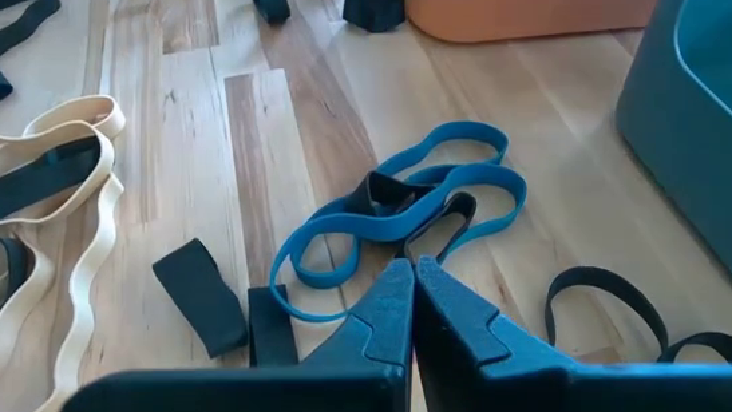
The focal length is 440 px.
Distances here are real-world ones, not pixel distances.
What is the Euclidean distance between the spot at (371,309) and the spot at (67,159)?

Measured in 3D, the distance from the spot at (371,309) to the spot at (67,159) is 0.237 meters.

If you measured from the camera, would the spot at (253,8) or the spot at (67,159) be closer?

Measured from the camera, the closer of the spot at (253,8) and the spot at (67,159) is the spot at (67,159).

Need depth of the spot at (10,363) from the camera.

The spot at (10,363) has a depth from the camera of 0.207 meters.

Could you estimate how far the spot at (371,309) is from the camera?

Seen from the camera, the spot at (371,309) lies at a depth of 0.075 meters.

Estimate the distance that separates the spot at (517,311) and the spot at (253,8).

As the crow flies, the spot at (517,311) to the spot at (253,8) is 0.316 meters.

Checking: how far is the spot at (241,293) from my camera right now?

The spot at (241,293) lies at roughly 0.227 meters from the camera.

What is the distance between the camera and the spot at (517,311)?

Seen from the camera, the spot at (517,311) lies at a depth of 0.221 meters.

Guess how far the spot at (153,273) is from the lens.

The spot at (153,273) appears at a camera distance of 0.233 meters.

